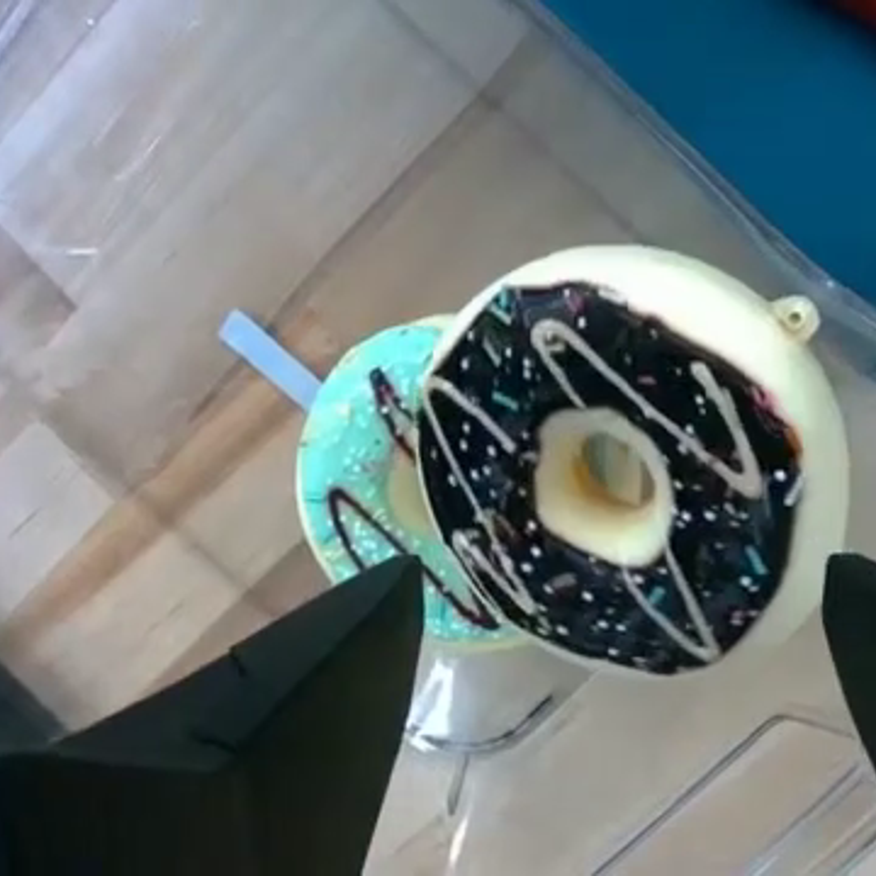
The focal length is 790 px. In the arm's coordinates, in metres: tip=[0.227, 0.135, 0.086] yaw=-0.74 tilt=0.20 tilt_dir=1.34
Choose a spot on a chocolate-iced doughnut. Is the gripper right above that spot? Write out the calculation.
Chocolate-iced doughnut: pixel (619, 490)
Going straight down, the gripper lands at: (631, 523)
Gap right in the picture ≈ -0.003 m
Gap up in the picture ≈ 0.004 m
Picture right, in the arm's axes = (cos(yaw), sin(yaw)) = (cos(-0.74), sin(-0.74)) = (0.738, -0.674)
Picture up, in the arm's axes = (-sin(yaw), cos(yaw)) = (0.674, 0.738)
Move = gap right × picture right + gap up × picture up = -0.003 × (0.738, -0.674) + 0.004 × (0.674, 0.738) = (0.000, 0.005) m
New position = tip + move = (0.227, 0.135) + (0.000, 0.005) = (0.227, 0.140) m
Distance to move = √(0.000² + 0.005²) = 0.005 m
Lined up (within 0.02 m)? 0.005 < 0.02, so yes
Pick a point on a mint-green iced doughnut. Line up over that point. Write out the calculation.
Mint-green iced doughnut: pixel (363, 478)
Going straight down, the gripper lands at: (631, 523)
Gap right in the picture ≈ -0.062 m
Gap up in the picture ≈ 0.000 m
Picture right, in the arm's axes = (cos(yaw), sin(yaw)) = (cos(-0.74), sin(-0.74)) = (0.738, -0.674)
Picture up, in the arm's axes = (-sin(yaw), cos(yaw)) = (0.674, 0.738)
Move = gap right × picture right + gap up × picture up = -0.062 × (0.738, -0.674) + 0.000 × (0.674, 0.738) = (-0.046, 0.042) m
New position = tip + move = (0.227, 0.135) + (-0.046, 0.042) = (0.181, 0.177) m
Distance to move = √((-0.046)² + 0.042²) = 0.062 m
Lined up to begin with (within 0.02 m)? 0.062 ≥ 0.02, so no
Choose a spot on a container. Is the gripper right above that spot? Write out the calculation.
Container: pixel (15, 220)
Going straight down, the gripper lands at: (631, 523)
Gap right in the picture ≈ -0.168 m
Gap up in the picture ≈ 0.063 m
Picture right, in the arm's axes = (cos(yaw), sin(yaw)) = (cos(-0.74), sin(-0.74)) = (0.738, -0.674)
Picture up, in the arm's axes = (-sin(yaw), cos(yaw)) = (0.674, 0.738)
Move = gap right × picture right + gap up × picture up = -0.168 × (0.738, -0.674) + 0.063 × (0.674, 0.738) = (-0.082, 0.160) m
New position = tip + move = (0.227, 0.135) + (-0.082, 0.160) = (0.145, 0.295) m
Distance to move = √((-0.082)² + 0.160²) = 0.180 m
Lined up (within 0.02 m)? 0.180 ≥ 0.02, so no
